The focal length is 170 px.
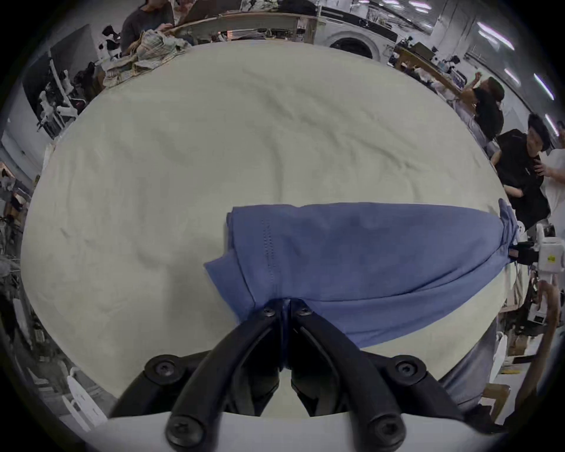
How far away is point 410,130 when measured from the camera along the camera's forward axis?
19.8cm

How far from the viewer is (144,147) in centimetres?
13.9

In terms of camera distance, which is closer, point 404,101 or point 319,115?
point 319,115

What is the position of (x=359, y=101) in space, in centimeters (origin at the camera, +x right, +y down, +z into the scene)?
(12.5, -20.5, 20.5)

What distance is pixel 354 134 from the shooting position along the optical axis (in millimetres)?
166

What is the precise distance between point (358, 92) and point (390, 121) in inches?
3.53

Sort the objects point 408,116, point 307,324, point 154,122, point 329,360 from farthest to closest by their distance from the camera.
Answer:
point 408,116 > point 154,122 > point 307,324 > point 329,360

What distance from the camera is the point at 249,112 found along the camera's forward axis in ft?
0.539

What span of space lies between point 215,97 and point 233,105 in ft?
0.138

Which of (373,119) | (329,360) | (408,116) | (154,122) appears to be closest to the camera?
(329,360)

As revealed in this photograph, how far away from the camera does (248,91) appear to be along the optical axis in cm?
18.0

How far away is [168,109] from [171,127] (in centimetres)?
5.2

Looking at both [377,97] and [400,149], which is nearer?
[400,149]

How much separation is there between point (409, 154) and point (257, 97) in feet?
0.711

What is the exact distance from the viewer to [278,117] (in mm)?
163

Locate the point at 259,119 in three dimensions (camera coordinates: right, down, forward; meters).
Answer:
(-0.025, -0.119, 0.161)

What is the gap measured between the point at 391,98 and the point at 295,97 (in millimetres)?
253

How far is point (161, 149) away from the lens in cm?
14.4

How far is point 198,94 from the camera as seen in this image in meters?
0.175

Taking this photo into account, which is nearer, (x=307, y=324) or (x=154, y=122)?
(x=307, y=324)

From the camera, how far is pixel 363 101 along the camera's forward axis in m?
0.207

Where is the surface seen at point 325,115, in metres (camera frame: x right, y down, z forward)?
(0.052, -0.136, 0.172)

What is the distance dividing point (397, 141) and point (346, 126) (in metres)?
0.081
